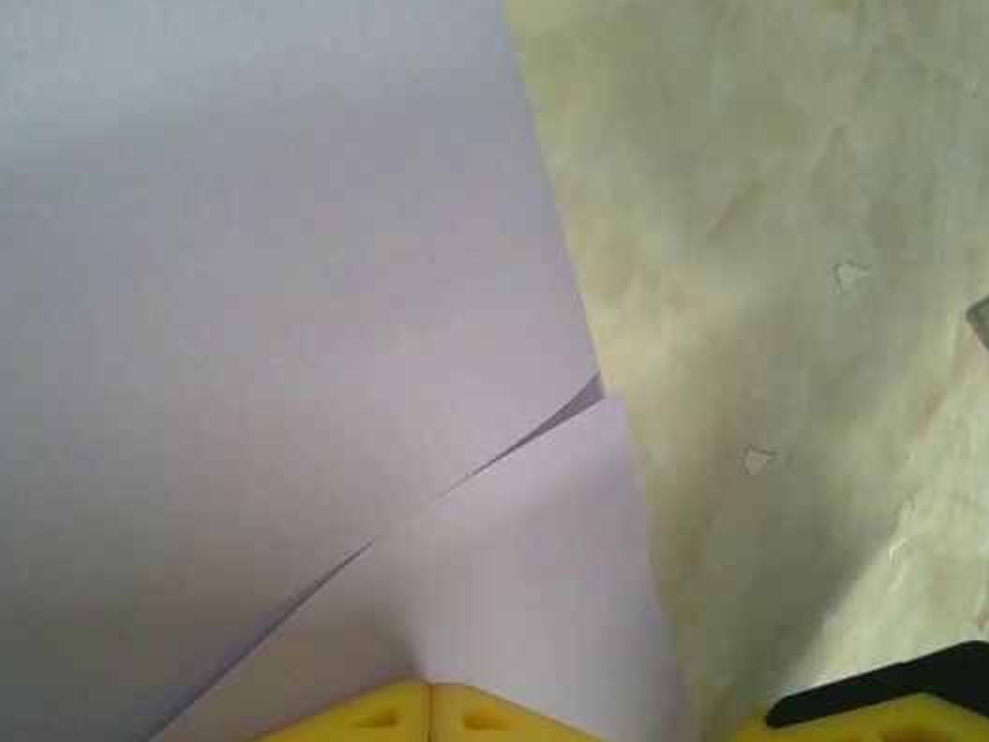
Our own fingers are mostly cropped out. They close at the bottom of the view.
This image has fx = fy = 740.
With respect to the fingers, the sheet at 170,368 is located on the left.
